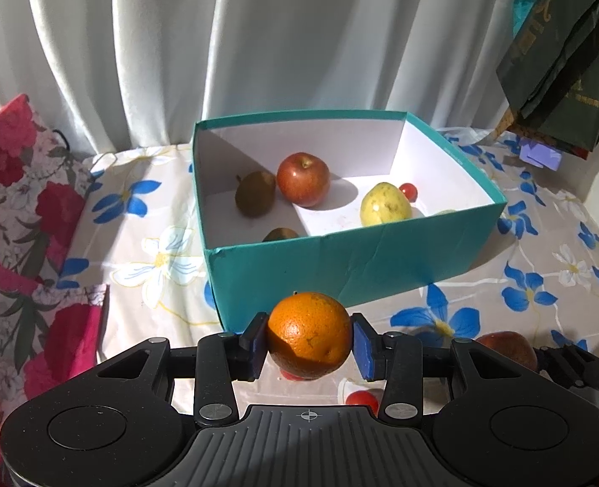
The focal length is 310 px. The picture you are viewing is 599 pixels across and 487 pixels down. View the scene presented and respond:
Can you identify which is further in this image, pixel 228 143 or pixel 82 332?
pixel 228 143

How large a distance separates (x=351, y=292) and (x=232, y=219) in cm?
17.2

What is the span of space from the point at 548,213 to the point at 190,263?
1.972 feet

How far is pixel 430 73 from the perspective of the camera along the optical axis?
19.55 inches

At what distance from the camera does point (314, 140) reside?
1.277 ft

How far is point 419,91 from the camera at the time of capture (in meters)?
0.527

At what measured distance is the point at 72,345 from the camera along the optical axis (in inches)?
9.24

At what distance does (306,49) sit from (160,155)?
0.291m

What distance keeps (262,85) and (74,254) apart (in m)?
0.373

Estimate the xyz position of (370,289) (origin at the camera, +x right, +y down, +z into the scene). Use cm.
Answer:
(6.5, 4.3, 28.4)

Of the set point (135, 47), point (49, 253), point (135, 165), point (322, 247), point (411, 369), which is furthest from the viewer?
point (135, 165)

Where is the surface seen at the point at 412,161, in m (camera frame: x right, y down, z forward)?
(0.158, -0.115, 0.411)

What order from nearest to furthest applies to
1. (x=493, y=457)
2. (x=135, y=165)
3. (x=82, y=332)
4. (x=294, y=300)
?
(x=493, y=457)
(x=294, y=300)
(x=82, y=332)
(x=135, y=165)

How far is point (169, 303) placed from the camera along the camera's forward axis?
27.9 centimetres

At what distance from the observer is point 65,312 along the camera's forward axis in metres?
0.258

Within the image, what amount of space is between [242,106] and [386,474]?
20.46 inches

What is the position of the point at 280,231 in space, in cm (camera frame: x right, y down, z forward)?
(-1.9, -1.1, 30.9)

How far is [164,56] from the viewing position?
368 mm

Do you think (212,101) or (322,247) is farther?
(212,101)

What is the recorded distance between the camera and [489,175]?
1.664ft

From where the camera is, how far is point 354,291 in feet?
0.910

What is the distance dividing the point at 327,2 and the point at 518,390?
0.524m
